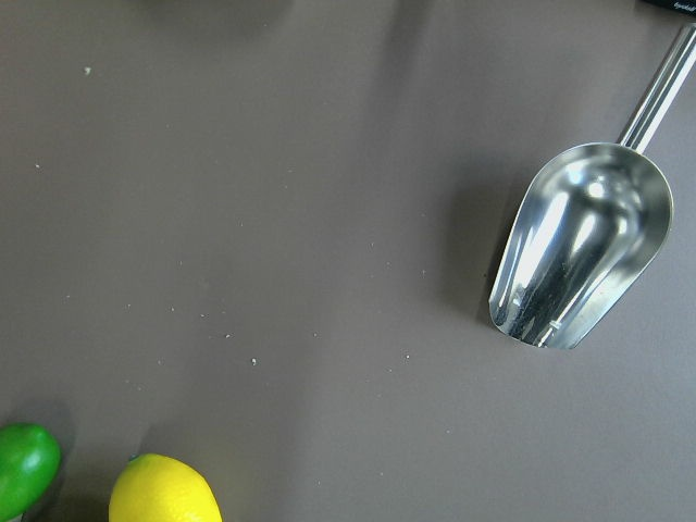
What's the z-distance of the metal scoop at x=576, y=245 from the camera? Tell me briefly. About 14.1 inches from the camera.
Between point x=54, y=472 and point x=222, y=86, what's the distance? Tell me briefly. I'd say 12.0 inches.
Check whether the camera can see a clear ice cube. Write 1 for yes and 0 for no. 0
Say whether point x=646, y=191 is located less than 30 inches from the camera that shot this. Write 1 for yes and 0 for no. 1
